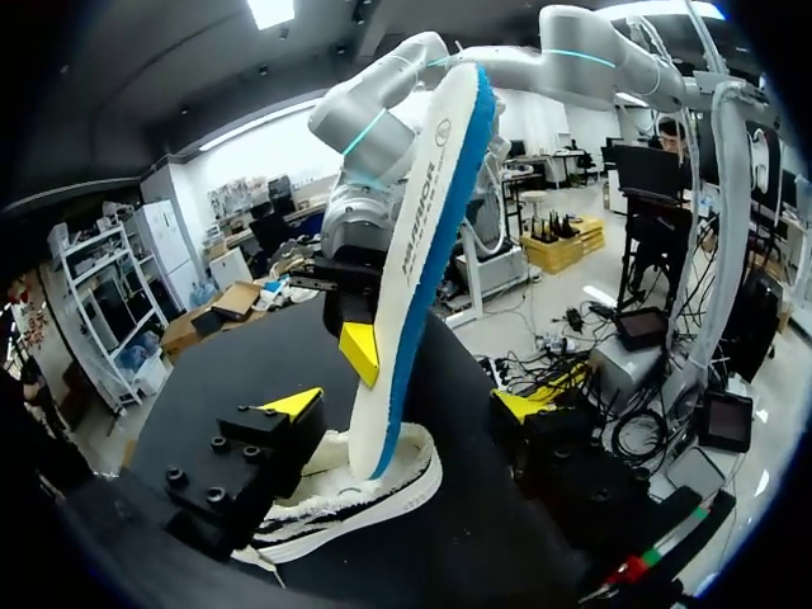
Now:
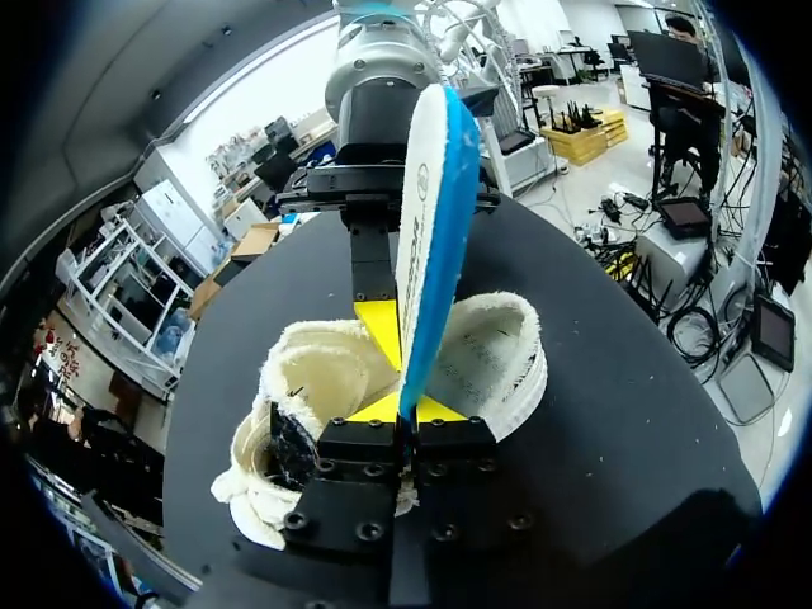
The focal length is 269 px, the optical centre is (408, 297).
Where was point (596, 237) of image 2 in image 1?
[555, 347]
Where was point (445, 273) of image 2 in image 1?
moved
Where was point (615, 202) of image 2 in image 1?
[580, 311]
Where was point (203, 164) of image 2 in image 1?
[205, 197]
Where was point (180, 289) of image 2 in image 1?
[155, 314]
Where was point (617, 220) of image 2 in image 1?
[579, 329]
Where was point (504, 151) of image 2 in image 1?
[480, 259]
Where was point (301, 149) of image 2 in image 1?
[296, 214]
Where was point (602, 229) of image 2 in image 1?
[561, 338]
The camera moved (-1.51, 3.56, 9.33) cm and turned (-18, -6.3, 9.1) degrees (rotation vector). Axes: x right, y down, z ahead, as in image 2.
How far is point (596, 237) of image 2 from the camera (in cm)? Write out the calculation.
In image 1: (555, 347)
Lens distortion: too large to triangulate
Estimated depth ≈ 103.3 cm
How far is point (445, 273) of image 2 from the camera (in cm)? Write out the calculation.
In image 1: it moved, so can't triangulate
Estimated depth ≈ 6.6 cm
